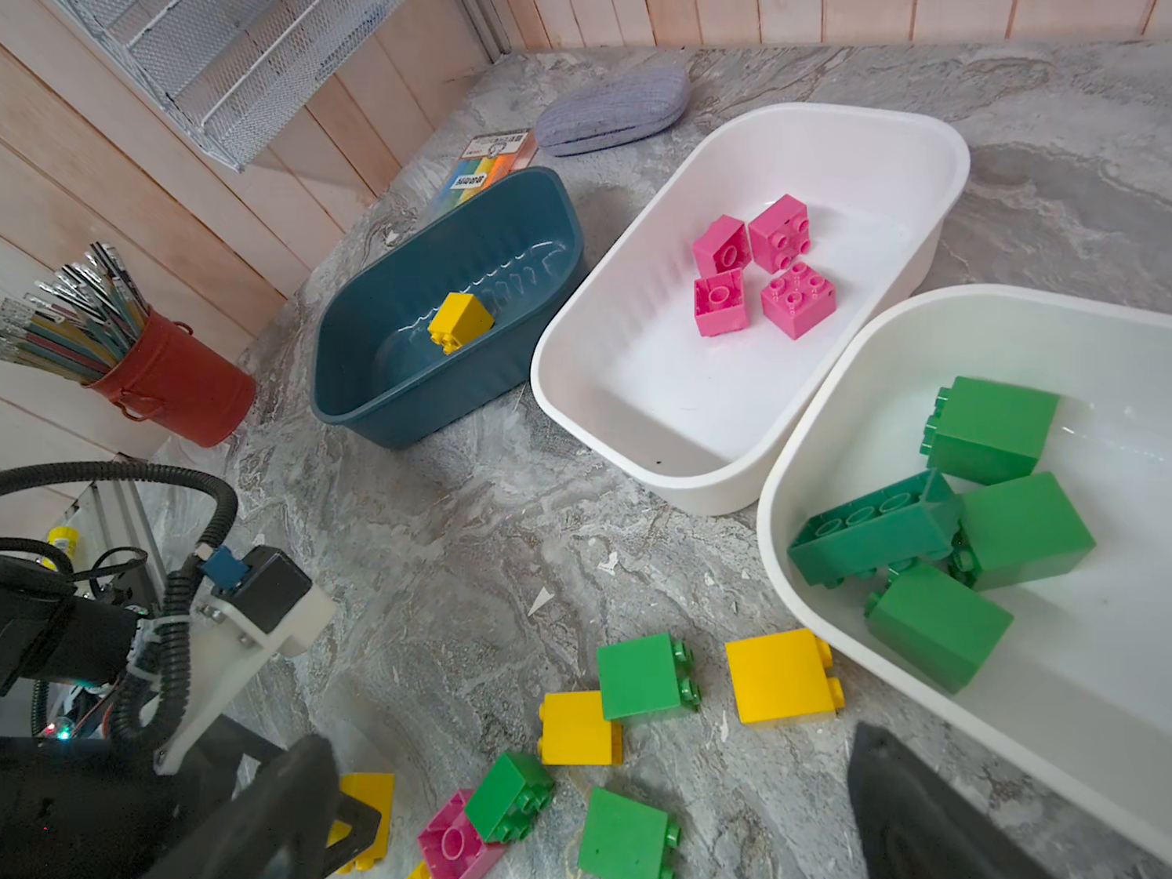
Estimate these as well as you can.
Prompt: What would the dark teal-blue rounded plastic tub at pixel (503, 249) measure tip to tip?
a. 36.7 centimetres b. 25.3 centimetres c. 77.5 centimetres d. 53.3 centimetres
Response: b

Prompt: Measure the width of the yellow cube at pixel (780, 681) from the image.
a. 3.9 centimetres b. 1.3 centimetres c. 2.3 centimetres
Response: a

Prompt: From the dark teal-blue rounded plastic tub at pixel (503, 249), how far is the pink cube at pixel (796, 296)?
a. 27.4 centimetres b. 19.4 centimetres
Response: a

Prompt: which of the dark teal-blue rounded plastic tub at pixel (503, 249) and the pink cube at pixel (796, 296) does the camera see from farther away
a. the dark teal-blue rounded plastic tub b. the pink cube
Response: a

